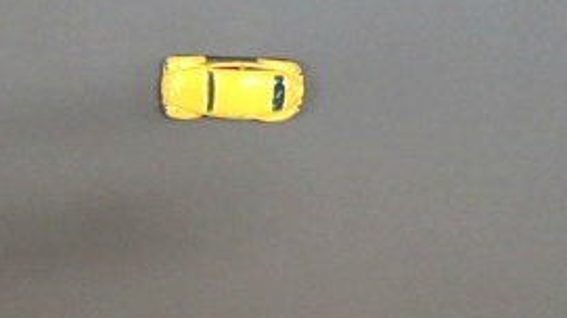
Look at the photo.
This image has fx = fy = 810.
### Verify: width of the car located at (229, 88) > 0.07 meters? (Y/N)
N

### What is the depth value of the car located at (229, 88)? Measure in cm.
59.6

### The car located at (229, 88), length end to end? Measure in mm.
107

